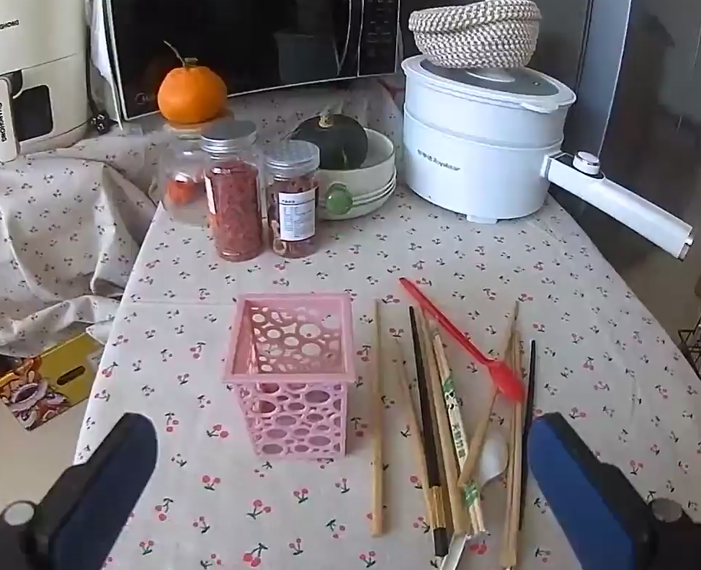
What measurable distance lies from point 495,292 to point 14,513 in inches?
18.20

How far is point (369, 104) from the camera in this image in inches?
29.98

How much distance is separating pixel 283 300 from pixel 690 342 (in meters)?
0.612

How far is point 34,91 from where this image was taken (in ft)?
1.507

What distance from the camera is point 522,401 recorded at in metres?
0.346

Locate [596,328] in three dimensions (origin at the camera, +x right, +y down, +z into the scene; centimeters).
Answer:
(26.3, 4.6, 42.1)

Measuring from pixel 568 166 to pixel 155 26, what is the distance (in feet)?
1.803

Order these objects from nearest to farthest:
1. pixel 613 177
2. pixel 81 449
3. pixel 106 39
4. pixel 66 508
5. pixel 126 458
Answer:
pixel 66 508
pixel 126 458
pixel 81 449
pixel 106 39
pixel 613 177

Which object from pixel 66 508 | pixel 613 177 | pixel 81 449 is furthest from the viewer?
pixel 613 177

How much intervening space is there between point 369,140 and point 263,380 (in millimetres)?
422

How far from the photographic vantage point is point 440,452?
309mm

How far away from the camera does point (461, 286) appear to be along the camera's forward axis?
1.533 ft

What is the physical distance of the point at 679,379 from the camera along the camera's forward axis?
1.165ft

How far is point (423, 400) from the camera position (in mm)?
345

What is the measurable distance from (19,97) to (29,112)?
0.097 ft

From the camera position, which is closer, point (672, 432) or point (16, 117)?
point (672, 432)

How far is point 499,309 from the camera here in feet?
1.448

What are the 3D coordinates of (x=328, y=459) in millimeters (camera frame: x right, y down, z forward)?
(-16, 128, 309)

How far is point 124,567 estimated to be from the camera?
0.225m

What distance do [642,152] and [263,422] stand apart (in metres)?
0.827

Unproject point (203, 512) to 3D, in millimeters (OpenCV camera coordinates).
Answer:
(-102, 158, 267)

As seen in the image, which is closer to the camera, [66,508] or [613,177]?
[66,508]
